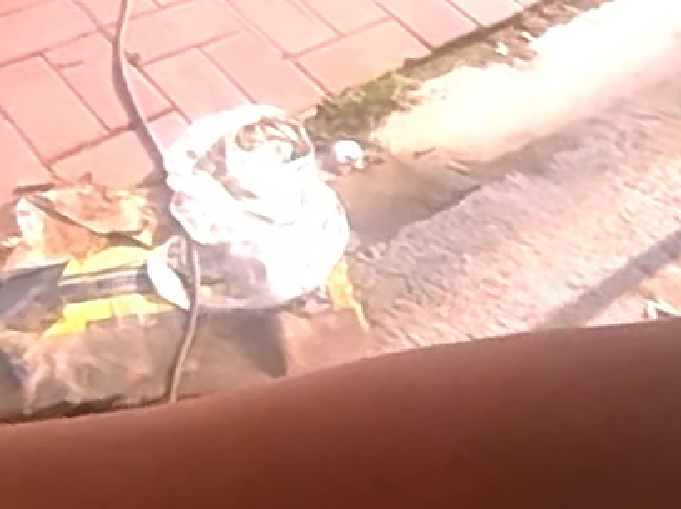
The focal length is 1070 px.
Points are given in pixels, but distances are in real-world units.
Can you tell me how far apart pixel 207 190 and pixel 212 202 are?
2.1cm

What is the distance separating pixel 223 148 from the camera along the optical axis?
4.534ft

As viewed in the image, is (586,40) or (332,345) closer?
(332,345)

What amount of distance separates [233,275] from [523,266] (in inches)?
13.62

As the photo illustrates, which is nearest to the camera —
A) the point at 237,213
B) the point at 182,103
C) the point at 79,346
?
the point at 79,346

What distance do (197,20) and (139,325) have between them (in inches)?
22.51

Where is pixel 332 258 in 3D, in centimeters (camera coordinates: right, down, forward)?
(-1.0, 0.5, 127.4)

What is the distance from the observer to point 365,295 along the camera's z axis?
1.236 m

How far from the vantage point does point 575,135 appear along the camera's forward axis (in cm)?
145.7

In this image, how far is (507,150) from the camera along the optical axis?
56.19 inches

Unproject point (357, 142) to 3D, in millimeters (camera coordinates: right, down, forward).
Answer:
(22, -150, 1425)

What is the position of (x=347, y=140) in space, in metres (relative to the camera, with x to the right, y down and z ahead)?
(0.009, -0.152, 1.424)

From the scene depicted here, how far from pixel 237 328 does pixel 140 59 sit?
0.511m

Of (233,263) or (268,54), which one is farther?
(268,54)

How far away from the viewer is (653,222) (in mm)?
1358

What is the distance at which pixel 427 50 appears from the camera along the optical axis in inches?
62.34

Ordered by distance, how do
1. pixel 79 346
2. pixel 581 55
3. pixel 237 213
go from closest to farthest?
pixel 79 346
pixel 237 213
pixel 581 55

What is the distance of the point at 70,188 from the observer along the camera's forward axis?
4.349ft

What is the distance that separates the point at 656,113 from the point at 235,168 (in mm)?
607

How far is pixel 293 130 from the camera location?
143.5 cm

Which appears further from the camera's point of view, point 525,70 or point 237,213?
point 525,70

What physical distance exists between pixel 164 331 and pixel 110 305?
0.234ft

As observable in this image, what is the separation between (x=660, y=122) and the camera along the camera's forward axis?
149.1 centimetres
